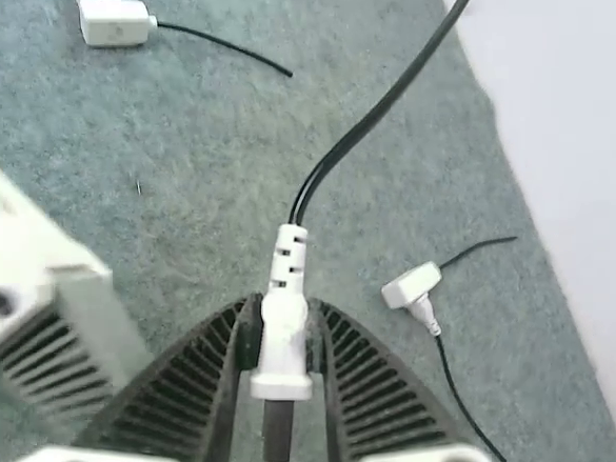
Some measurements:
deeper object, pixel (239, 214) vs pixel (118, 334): pixel (239, 214)
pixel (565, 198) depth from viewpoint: 0.483 meters
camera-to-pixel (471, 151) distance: 0.512 meters
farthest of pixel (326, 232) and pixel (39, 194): pixel (326, 232)
